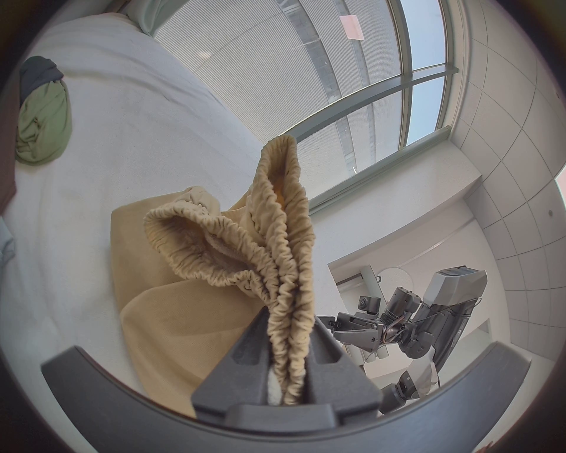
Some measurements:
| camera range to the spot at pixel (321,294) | 64 cm |
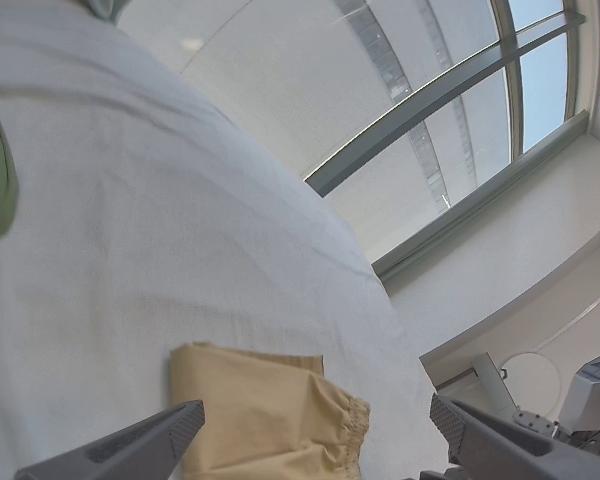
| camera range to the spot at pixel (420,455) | 38 cm |
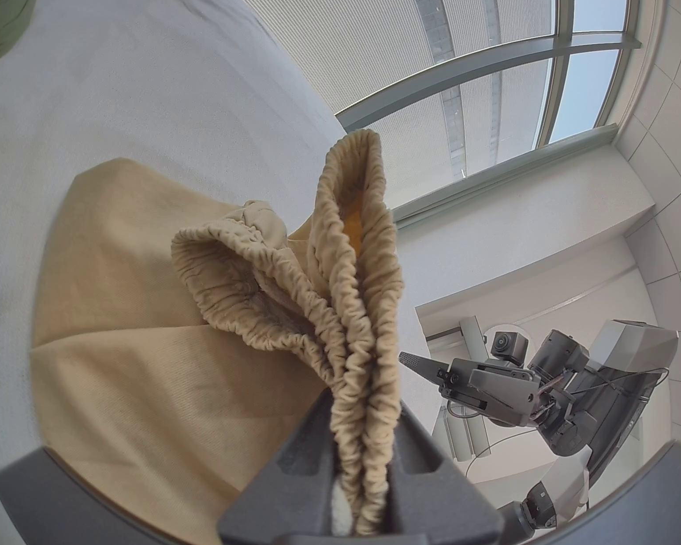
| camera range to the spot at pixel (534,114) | 121 cm |
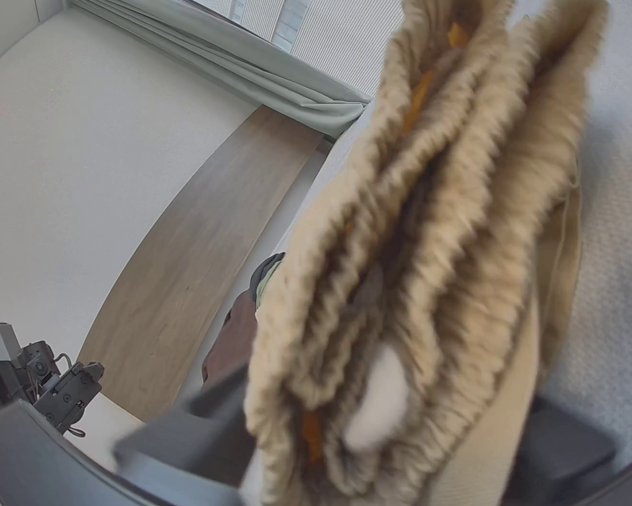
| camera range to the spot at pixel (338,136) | 116 cm |
